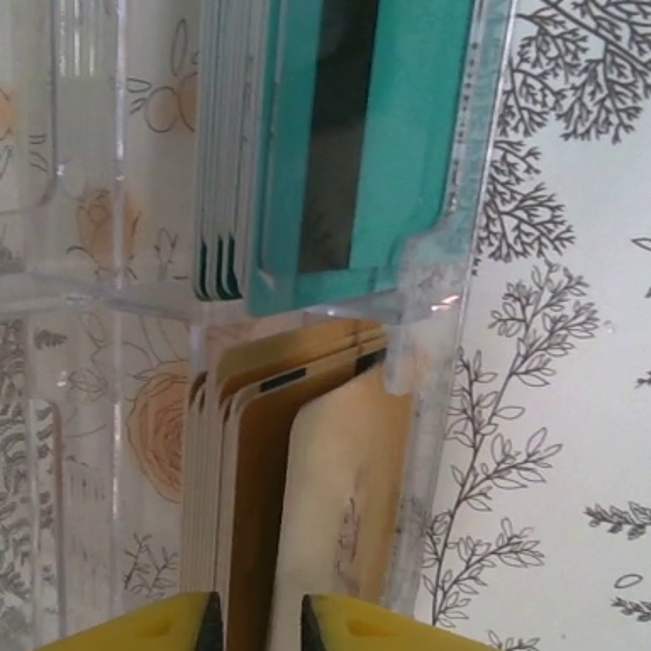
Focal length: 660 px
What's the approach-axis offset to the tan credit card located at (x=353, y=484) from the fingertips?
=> 2.8 centimetres along the approach axis.
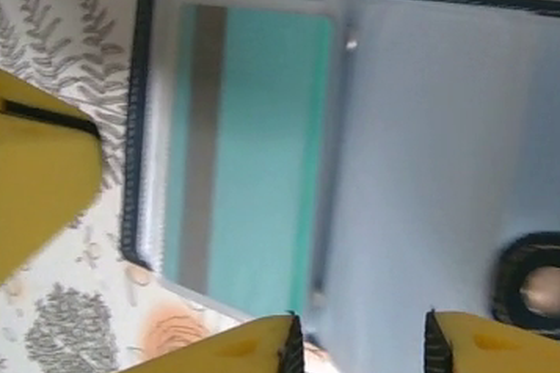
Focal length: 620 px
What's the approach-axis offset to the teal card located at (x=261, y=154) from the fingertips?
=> 8.1 centimetres along the approach axis.
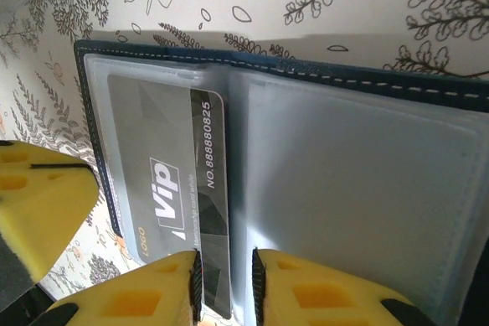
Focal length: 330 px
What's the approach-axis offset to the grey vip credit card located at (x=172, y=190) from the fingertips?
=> 2.8 centimetres along the approach axis.
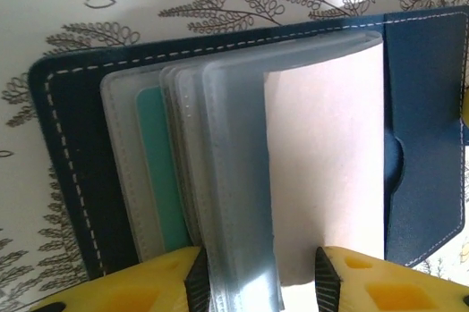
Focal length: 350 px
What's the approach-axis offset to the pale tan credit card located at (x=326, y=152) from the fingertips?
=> 0.9 centimetres along the approach axis.
